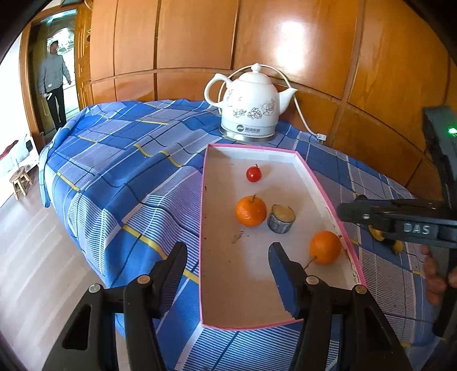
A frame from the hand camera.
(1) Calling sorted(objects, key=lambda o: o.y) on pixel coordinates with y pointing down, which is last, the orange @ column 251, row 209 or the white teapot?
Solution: The orange.
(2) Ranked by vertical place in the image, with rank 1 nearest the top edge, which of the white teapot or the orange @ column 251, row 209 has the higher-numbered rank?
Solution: The orange.
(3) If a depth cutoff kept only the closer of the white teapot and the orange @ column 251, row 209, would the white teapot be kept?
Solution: No.
